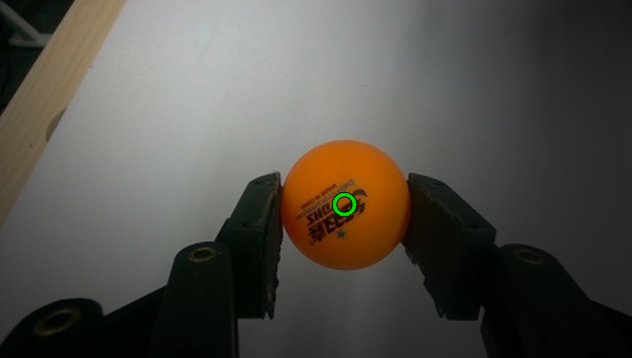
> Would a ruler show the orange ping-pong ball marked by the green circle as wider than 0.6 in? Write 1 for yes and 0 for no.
1
